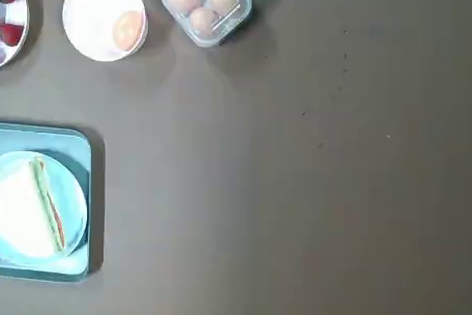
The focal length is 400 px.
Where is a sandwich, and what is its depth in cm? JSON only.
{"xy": [19, 206], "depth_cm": 59.0}
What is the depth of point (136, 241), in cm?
65.2
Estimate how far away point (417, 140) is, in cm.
60.9
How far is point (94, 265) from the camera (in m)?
0.661
